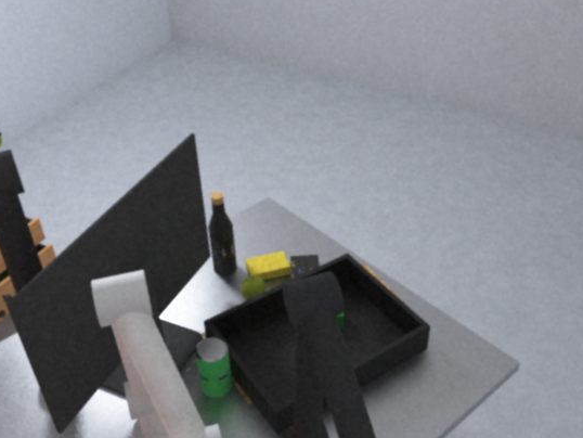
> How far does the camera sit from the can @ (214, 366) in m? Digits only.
1.44
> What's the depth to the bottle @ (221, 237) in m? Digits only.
1.73
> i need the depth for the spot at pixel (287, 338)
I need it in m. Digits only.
1.62
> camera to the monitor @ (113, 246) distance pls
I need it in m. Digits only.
1.35
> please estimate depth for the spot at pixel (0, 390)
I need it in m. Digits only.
1.53
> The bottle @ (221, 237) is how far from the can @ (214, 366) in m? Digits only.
0.38
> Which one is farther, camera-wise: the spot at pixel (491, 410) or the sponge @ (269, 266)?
spot at pixel (491, 410)
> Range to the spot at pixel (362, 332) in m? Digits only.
1.63
